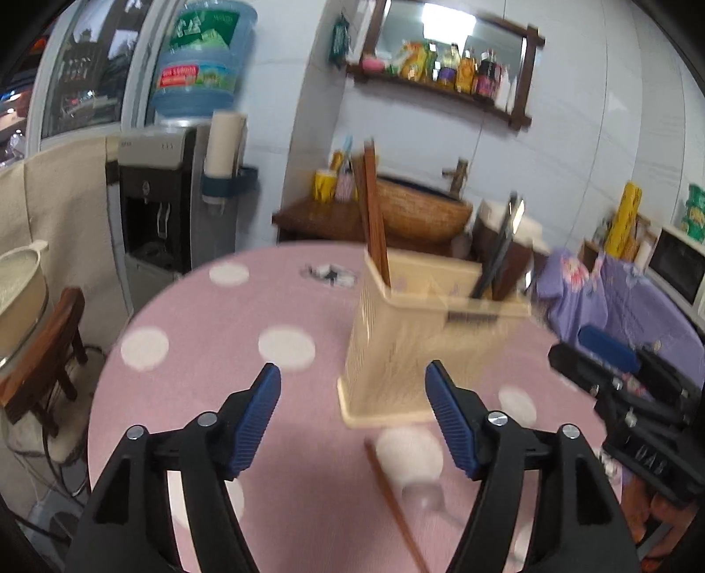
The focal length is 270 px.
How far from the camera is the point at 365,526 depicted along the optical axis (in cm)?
16.0

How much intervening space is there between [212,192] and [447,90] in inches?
34.86

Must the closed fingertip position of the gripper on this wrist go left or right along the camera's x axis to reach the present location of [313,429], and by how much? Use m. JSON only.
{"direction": "left", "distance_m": 0.037}

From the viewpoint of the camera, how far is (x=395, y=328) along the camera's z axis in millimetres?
178

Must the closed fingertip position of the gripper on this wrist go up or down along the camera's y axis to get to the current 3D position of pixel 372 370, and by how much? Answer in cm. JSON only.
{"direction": "down", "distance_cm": 2.3}

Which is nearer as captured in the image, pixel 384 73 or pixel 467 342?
pixel 467 342

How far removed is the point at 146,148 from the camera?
0.47 meters

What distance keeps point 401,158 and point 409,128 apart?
134mm

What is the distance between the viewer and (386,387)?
0.22 metres

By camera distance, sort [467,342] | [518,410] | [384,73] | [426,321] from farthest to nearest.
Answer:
[384,73]
[518,410]
[467,342]
[426,321]

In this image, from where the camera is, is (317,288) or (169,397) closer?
(169,397)

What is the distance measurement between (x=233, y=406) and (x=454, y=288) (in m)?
0.23

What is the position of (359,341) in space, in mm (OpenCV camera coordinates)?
(5, 37, 217)

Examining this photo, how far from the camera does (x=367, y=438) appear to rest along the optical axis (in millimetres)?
237

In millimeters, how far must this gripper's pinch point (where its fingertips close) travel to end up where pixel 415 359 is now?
88

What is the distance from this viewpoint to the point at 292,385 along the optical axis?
275 millimetres

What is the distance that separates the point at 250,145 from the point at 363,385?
2.651 ft

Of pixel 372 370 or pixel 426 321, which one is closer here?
pixel 426 321

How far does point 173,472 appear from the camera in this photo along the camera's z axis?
6.07 inches

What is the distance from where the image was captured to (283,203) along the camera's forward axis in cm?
80.7

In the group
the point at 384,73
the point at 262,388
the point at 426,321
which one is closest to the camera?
the point at 262,388

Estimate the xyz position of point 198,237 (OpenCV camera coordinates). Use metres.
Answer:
(-0.439, -0.166, 0.665)

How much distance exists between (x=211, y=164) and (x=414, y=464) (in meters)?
0.71

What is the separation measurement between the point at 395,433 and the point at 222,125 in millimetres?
687

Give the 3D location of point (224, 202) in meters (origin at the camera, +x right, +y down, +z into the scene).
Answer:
(-0.334, -0.243, 0.613)

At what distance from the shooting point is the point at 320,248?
58.7cm

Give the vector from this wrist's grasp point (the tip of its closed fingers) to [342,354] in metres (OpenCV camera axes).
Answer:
(-0.013, 0.037, 0.200)
